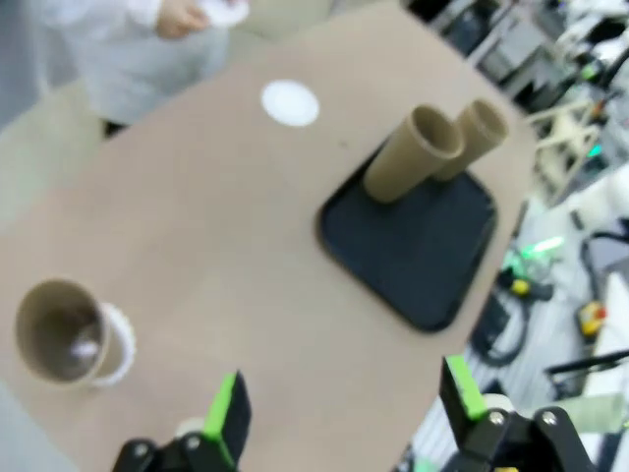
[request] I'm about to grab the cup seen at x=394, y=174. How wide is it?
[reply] It measures about 7.3 cm.
